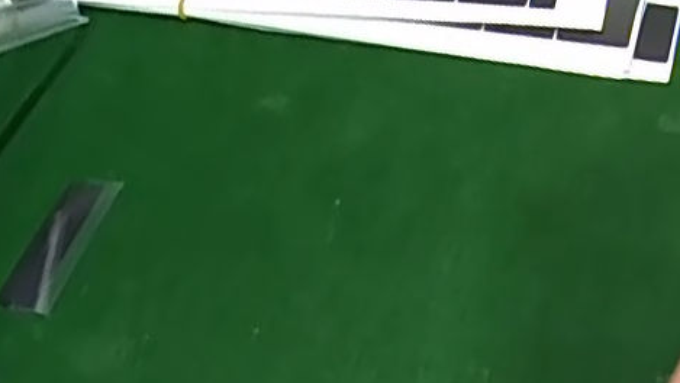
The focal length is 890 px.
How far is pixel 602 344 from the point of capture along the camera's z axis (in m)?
0.210

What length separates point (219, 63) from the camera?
320 mm

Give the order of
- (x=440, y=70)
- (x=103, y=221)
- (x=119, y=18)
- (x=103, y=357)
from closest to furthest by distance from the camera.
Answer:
1. (x=103, y=357)
2. (x=103, y=221)
3. (x=440, y=70)
4. (x=119, y=18)

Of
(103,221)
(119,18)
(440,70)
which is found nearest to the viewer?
(103,221)

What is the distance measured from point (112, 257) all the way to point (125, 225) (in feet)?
0.041

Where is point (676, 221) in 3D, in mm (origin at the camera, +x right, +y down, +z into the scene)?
(92, 8, 239)

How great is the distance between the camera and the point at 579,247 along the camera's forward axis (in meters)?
0.232

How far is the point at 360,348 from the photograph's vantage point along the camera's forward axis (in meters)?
0.222

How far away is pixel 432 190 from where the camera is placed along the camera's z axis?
0.257m

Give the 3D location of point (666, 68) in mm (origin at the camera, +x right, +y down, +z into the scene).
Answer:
(106, -40, 281)

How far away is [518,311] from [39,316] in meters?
0.128

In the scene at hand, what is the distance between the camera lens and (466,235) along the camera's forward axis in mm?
243

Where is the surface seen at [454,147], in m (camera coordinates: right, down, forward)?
(0.035, -0.013, 0.268)

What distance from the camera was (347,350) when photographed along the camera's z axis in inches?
8.77

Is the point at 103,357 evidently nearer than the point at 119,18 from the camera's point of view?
Yes

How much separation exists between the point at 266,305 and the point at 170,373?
0.030 meters

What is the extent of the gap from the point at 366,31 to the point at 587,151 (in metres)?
0.097

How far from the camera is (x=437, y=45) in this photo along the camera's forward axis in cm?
30.6

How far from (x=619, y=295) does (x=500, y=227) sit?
0.038m

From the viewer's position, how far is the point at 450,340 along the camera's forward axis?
0.220m

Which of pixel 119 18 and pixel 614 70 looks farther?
pixel 119 18

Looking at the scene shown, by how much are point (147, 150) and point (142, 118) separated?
1.5cm
